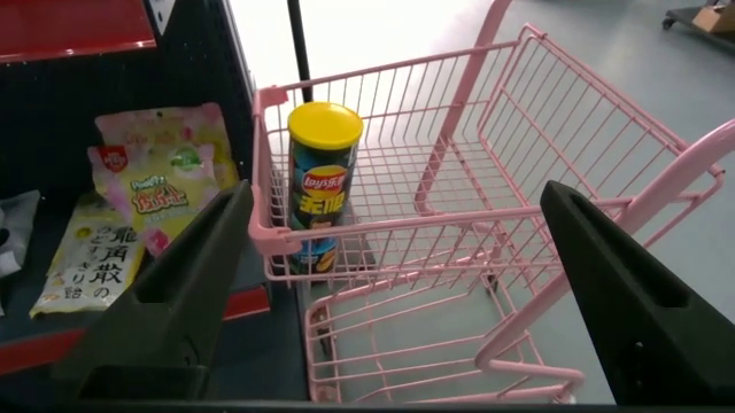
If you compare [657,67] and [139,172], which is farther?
[657,67]

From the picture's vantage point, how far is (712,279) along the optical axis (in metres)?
1.231

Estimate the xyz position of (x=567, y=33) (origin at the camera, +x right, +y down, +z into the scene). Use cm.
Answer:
(133.2, -114.5, 246.9)

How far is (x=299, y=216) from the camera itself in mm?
384

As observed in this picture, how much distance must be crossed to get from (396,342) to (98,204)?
75.7cm

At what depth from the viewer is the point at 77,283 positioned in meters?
0.556

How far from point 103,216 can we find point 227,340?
0.414 metres

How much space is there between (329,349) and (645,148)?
1618 mm

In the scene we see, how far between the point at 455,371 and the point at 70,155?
93.2 centimetres

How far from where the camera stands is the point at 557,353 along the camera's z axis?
103.8 centimetres

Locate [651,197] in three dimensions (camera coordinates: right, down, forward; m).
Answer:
(0.268, -0.009, 0.352)

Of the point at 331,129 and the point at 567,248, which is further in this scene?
the point at 331,129

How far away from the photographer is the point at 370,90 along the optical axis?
187.3cm

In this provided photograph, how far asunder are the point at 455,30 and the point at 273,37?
1153mm

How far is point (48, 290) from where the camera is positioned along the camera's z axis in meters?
0.550

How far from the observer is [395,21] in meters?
2.494

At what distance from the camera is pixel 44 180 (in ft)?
2.217

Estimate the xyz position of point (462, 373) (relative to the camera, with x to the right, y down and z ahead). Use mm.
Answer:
(238, 414, 931)

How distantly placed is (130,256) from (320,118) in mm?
449

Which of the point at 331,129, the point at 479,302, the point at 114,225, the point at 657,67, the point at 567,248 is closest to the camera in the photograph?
the point at 567,248

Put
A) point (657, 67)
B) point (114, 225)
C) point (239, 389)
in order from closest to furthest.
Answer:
point (114, 225), point (239, 389), point (657, 67)

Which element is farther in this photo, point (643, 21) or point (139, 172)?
point (643, 21)

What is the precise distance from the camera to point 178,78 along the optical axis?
0.550 metres
